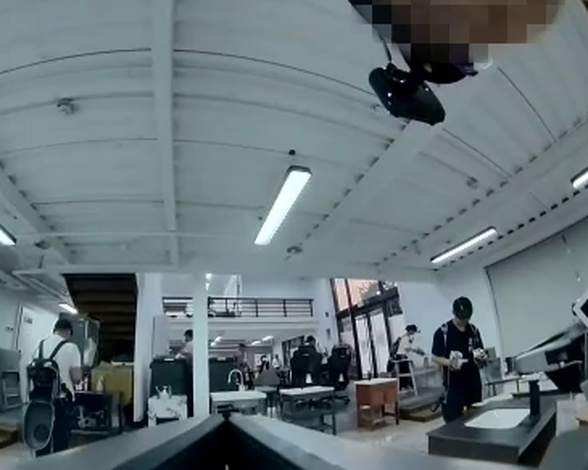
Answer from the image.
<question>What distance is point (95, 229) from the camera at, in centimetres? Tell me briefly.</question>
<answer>Seen from the camera, point (95, 229) lies at a depth of 219.6 centimetres.</answer>
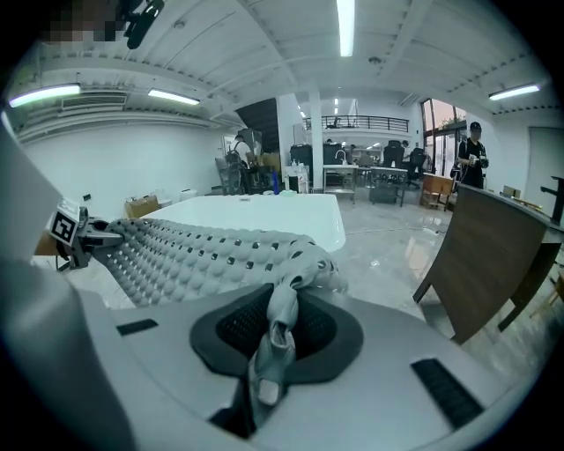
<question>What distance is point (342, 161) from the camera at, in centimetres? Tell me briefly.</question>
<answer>Seen from the camera, point (342, 161) lies at a depth of 250.1 centimetres.</answer>
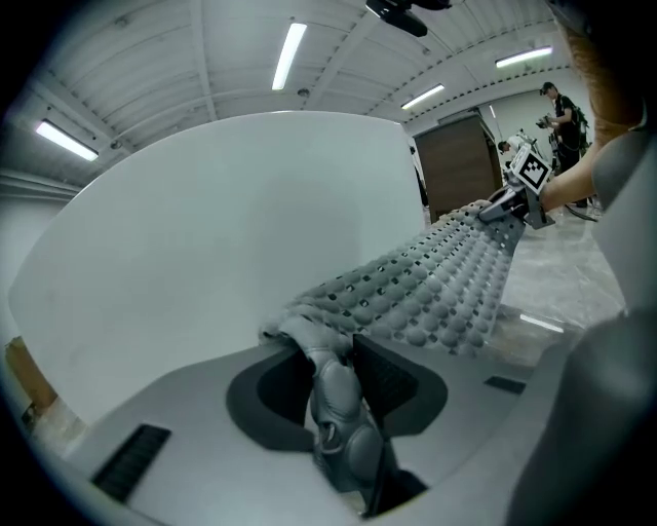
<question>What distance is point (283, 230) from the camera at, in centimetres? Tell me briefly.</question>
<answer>Seen from the camera, point (283, 230) lies at a depth of 26.6 centimetres.</answer>
